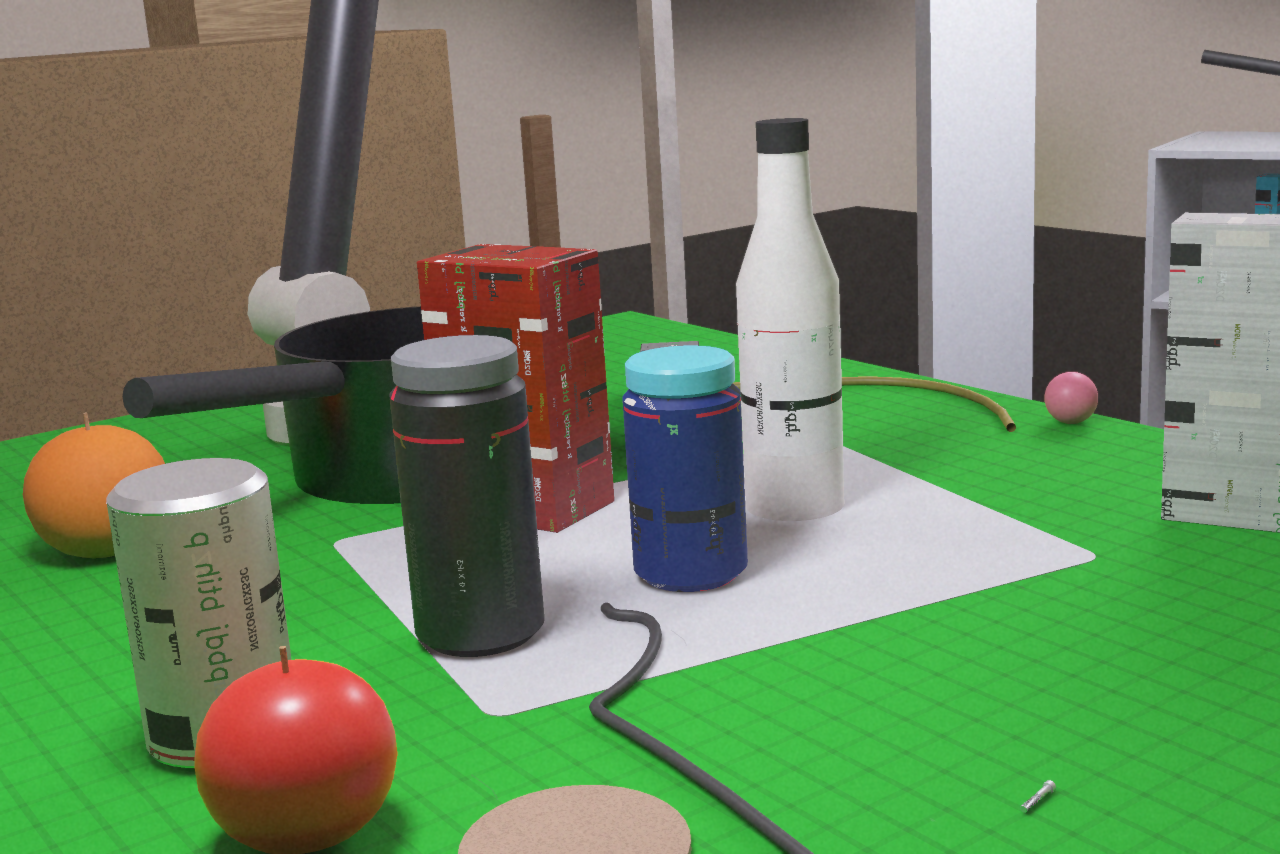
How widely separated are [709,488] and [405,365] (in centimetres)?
17.6

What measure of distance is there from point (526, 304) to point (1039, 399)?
3.12 m

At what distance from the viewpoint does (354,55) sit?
1107mm

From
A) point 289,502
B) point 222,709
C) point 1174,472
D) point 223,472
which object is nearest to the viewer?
point 222,709

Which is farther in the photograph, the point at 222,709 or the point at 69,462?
the point at 69,462

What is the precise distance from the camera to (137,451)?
0.91 m

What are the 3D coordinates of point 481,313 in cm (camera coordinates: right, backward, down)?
(-9.3, -90.7, -6.6)

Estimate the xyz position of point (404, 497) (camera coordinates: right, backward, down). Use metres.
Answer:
(-0.113, -0.744, 0.034)

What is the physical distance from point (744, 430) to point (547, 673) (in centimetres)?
24.7

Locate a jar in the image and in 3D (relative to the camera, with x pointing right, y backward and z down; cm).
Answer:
[685, 468], at (2.3, -79.5, 2.1)

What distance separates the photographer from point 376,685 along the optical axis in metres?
0.73

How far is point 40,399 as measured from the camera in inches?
92.35

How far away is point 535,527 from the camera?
0.76 m

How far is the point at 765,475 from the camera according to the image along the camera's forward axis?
0.92m

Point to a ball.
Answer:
(1071, 398)

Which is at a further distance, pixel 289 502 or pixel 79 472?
pixel 289 502

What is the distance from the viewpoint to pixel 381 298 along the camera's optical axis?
8.704 feet

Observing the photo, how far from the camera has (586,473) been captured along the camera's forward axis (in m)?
0.94

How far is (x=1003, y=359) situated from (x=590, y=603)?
1808mm
